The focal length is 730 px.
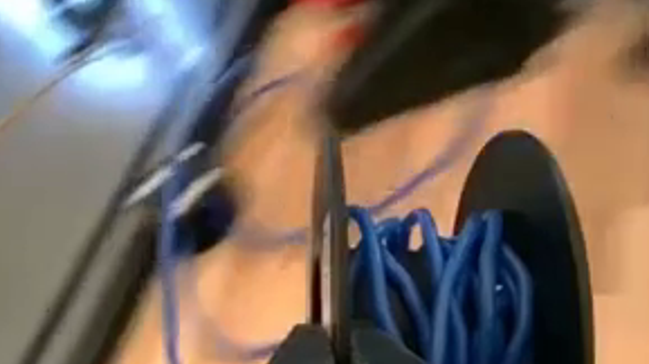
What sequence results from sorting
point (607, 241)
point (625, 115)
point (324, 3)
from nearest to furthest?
point (607, 241) → point (625, 115) → point (324, 3)

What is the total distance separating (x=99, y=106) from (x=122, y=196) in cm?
60.4

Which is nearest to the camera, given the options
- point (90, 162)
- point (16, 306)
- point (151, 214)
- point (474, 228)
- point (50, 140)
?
point (474, 228)

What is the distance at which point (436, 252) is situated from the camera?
13.4cm

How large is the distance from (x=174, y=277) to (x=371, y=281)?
0.356 metres

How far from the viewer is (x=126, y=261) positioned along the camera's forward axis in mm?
466

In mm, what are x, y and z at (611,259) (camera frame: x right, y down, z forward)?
(133, 37, 351)

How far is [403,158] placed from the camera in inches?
17.89

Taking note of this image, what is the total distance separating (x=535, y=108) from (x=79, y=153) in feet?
7.421

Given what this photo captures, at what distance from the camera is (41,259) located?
6.968 ft

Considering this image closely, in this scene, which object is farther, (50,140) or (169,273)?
(50,140)

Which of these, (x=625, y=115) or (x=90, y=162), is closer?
(x=625, y=115)

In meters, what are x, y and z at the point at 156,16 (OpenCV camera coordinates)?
(-0.690, -0.667, 2.963)

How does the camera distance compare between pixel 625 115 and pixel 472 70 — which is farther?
pixel 625 115

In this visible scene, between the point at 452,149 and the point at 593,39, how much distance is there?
0.108 m

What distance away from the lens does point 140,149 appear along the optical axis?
91.62 inches

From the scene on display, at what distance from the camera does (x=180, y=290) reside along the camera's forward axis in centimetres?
45.3

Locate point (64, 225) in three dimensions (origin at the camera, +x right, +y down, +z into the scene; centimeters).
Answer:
(-81.7, 13.7, 220.6)

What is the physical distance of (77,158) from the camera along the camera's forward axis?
2.461 m

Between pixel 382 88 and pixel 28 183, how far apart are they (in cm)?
246.8

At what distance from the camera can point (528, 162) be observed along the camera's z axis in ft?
0.471

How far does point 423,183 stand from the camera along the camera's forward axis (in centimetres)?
43.3

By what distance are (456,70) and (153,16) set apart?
9.383 feet
